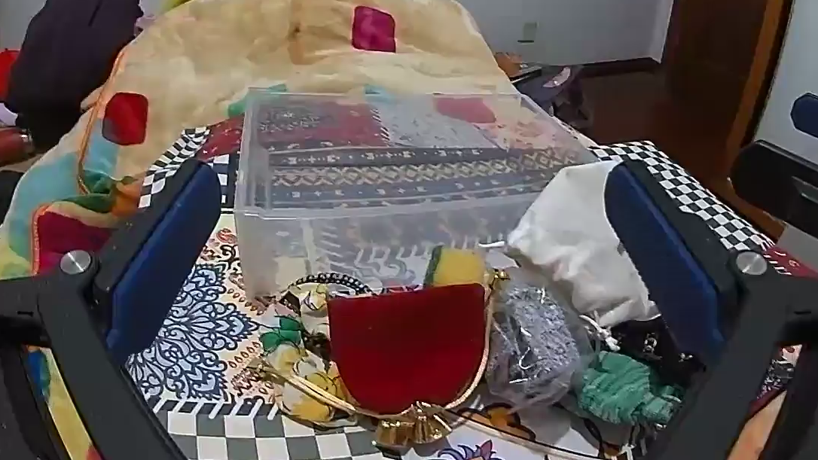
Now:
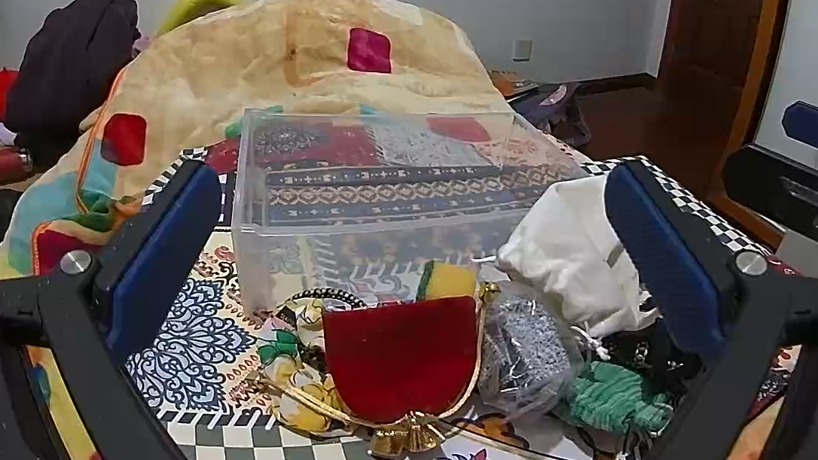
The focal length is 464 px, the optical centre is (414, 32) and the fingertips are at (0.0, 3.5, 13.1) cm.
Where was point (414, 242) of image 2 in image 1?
[420, 226]
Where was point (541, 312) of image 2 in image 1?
[550, 301]
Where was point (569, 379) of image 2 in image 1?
[578, 370]
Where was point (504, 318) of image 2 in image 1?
[512, 307]
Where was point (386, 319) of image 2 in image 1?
[392, 307]
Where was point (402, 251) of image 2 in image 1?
[408, 234]
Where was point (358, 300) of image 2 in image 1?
[362, 286]
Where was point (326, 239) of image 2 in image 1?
[330, 223]
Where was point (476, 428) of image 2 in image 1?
[482, 418]
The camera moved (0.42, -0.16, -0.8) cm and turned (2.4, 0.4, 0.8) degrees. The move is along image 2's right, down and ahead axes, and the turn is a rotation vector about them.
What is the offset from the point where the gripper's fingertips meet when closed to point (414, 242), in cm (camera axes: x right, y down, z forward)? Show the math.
Same point in image 1: (420, 226)
Lens distortion: small
Corrected for the turn = (420, 226) rotated by (-2.4, -0.4, -0.8) degrees = (420, 249)
Parallax in y = 249 − 242 = 7 px, too small to triangulate
Estimated depth ≈ 26.0 cm
Right of the camera ≈ 0.0 cm
Down from the camera ≈ 12.7 cm
Offset = (right, down, depth) − fingertips = (0.0, 12.7, 26.0) − (0.0, 3.5, 13.1) = (0.0, 9.2, 12.9) cm
If I closed now, would that point be between the fingertips? no
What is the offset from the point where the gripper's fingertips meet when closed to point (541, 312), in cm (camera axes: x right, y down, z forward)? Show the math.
Same point in image 1: (550, 301)
Lens distortion: too large to triangulate
Estimated depth ≈ 20.8 cm
Right of the camera ≈ 6.8 cm
Down from the camera ≈ 15.0 cm
Offset = (right, down, depth) − fingertips = (6.8, 15.0, 20.8) − (0.0, 3.5, 13.1) = (6.8, 11.5, 7.7) cm
If I closed now, would that point be between the fingertips? no
